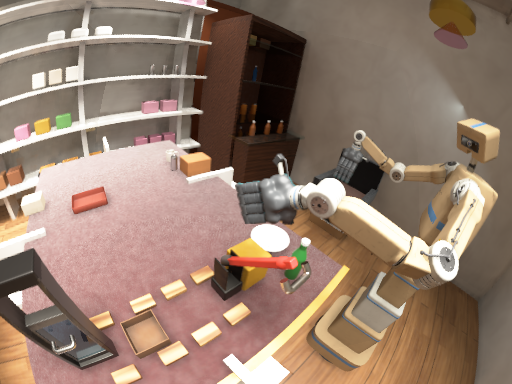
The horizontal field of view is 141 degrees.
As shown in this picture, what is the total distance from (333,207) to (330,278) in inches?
28.70

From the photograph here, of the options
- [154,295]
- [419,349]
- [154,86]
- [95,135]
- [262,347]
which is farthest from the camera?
[154,86]

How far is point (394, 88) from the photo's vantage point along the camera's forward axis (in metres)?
1.97

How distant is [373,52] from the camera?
1.98m

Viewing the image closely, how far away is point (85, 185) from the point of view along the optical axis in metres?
1.24

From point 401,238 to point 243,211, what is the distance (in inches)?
15.90

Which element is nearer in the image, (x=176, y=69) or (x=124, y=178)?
(x=124, y=178)

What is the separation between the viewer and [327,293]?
0.87m

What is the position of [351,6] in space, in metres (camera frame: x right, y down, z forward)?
(1.344, -2.611, 1.871)

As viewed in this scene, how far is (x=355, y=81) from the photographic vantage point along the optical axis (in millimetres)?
2310

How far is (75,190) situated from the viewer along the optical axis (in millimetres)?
1162

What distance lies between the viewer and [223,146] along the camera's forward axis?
278.9 centimetres

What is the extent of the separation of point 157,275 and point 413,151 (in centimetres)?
282.9

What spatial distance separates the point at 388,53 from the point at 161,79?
3.18m

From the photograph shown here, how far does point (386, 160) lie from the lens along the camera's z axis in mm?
1064

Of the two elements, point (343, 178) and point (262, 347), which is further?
point (343, 178)

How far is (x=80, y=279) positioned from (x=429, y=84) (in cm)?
345.6

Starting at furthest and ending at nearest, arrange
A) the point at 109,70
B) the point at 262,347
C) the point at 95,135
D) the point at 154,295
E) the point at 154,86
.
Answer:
the point at 154,86 > the point at 95,135 > the point at 109,70 > the point at 154,295 > the point at 262,347

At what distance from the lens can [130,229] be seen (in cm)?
100.8

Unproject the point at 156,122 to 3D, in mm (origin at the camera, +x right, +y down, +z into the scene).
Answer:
(-1565, -1093, 2891)

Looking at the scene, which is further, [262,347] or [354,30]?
[354,30]

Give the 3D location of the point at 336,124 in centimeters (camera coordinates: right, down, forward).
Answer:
(115.3, -96.7, 272.0)

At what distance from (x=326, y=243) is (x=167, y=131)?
2906mm
